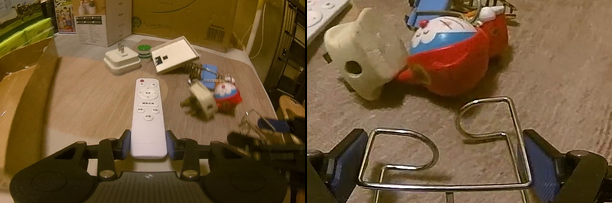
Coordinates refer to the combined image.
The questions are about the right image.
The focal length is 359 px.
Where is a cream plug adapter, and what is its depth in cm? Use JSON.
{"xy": [361, 55], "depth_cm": 18.6}
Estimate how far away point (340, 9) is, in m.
0.269
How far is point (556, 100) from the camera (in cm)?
20.0
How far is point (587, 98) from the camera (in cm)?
19.9
